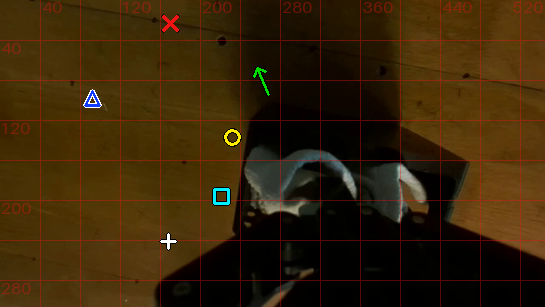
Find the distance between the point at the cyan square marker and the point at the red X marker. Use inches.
Around 7 in.
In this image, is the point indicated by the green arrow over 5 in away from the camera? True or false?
True.
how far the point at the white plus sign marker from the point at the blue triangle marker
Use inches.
That's roughly 7 in.
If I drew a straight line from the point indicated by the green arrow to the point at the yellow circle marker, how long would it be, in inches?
My estimate is 3 in.
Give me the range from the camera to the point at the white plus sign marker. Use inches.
15 in from the camera.
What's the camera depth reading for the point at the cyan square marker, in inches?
The point at the cyan square marker sits about 14 in away.
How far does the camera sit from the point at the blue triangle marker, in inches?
Roughly 13 in from the viewpoint.
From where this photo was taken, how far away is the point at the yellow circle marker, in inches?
I'd estimate 13 in.
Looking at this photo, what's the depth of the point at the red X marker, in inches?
Estimated at 12 in.
